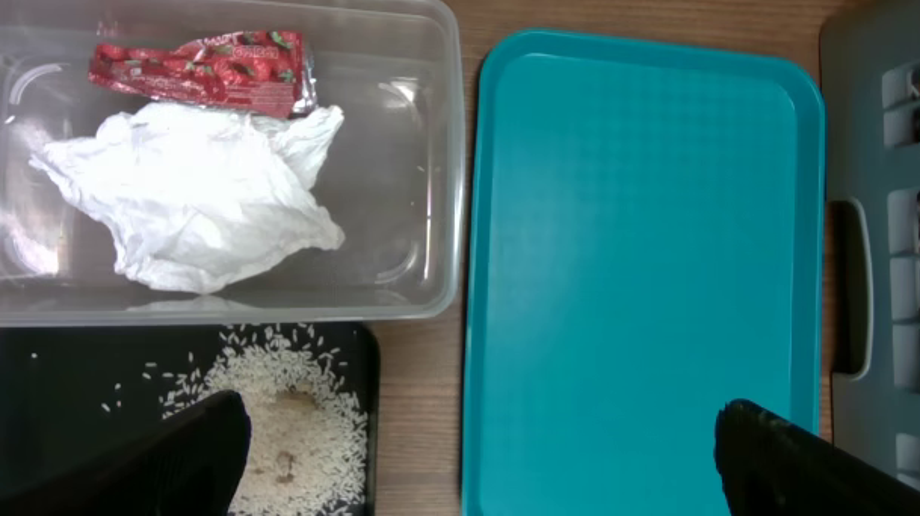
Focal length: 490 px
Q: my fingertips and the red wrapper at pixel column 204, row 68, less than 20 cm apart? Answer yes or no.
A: No
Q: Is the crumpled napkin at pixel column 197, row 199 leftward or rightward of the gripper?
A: left
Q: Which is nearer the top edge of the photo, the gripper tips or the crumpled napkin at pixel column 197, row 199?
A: The crumpled napkin at pixel column 197, row 199
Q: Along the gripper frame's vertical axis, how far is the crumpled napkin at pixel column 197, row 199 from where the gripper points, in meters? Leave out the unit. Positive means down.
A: 0.044
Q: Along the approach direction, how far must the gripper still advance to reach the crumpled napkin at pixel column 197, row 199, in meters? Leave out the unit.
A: 0.235
